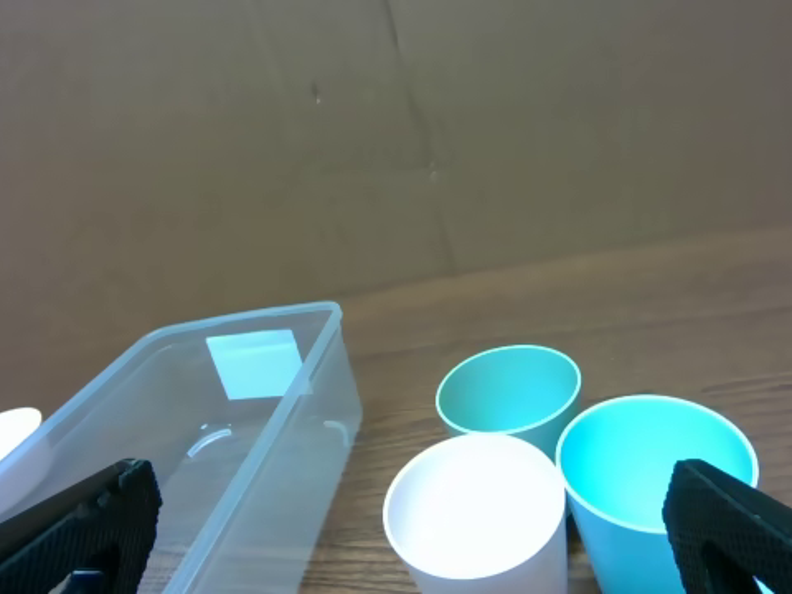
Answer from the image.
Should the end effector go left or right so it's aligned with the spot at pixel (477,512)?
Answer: right
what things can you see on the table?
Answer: a clear plastic bin and some cups
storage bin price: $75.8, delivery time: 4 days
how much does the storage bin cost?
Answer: the storage bin costs $75.8.
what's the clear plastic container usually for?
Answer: storing or holding things
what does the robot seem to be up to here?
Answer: probably sorting or moving cups
